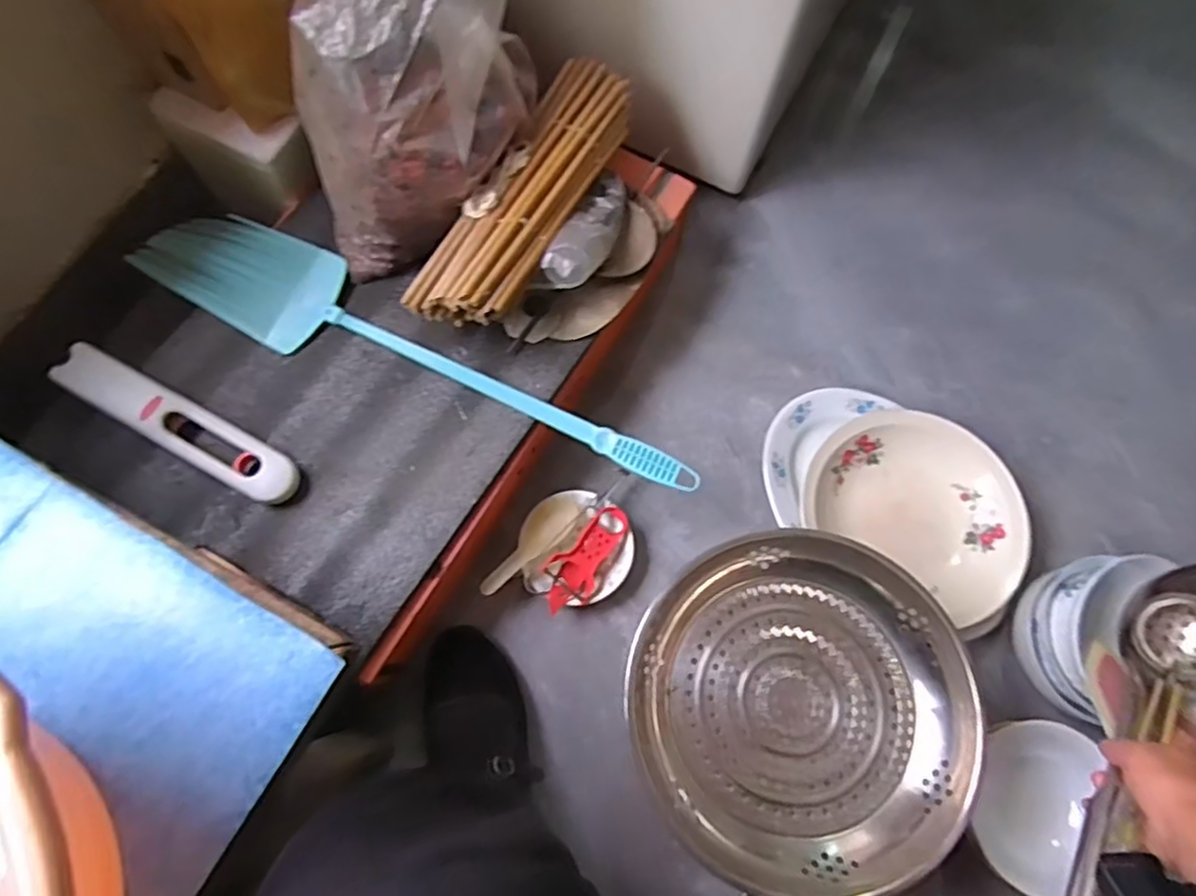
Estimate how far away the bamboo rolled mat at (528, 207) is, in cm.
65.6
